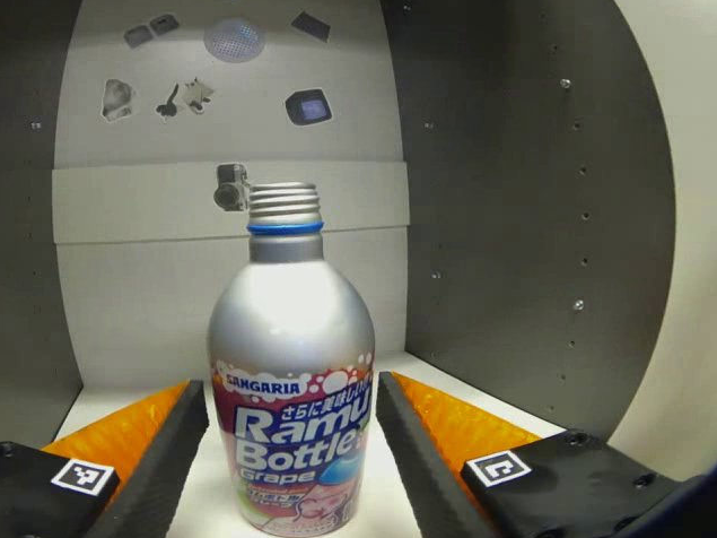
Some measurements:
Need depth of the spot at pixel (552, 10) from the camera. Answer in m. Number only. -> 0.162
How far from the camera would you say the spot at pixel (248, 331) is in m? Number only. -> 0.109
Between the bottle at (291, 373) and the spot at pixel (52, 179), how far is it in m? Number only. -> 0.303
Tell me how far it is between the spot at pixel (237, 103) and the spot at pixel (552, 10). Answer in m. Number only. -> 0.299
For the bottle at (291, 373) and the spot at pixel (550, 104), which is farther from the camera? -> spot at pixel (550, 104)
